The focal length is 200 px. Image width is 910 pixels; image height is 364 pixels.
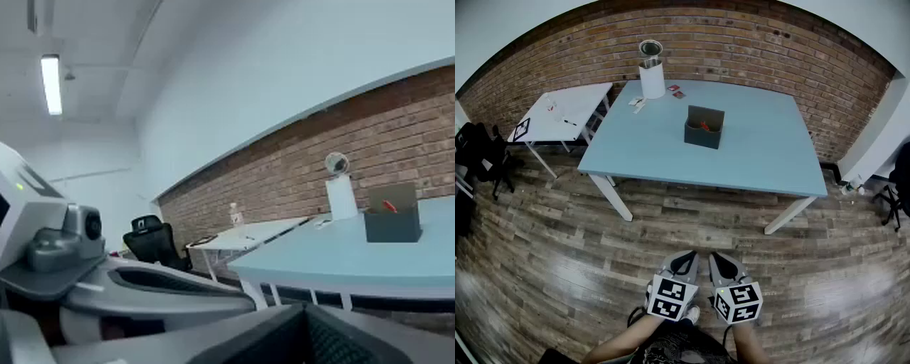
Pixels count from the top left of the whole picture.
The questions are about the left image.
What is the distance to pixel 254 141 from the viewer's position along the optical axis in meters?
1.647

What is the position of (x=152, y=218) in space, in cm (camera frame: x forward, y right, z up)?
(214.5, -78.9, -35.5)

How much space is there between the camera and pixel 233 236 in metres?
1.348

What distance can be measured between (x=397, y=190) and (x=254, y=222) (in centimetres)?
142.9

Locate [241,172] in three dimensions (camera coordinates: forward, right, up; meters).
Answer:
(1.841, 0.127, 0.090)

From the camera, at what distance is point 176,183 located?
2.864 meters

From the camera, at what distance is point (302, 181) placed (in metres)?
1.303

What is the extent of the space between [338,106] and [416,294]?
1.106 m

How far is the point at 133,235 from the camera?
2046 millimetres

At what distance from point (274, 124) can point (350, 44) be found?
2.191 feet

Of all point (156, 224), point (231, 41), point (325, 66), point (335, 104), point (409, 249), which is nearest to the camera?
point (409, 249)

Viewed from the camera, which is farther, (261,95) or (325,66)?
(261,95)

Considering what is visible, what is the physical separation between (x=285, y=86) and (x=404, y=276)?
125.1cm

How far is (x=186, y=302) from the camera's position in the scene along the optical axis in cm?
10.0

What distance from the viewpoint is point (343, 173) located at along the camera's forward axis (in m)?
0.934

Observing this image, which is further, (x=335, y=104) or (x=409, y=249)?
(x=335, y=104)

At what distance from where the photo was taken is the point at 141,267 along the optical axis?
0.136 meters

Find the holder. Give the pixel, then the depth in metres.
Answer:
(393, 218), 0.391 metres
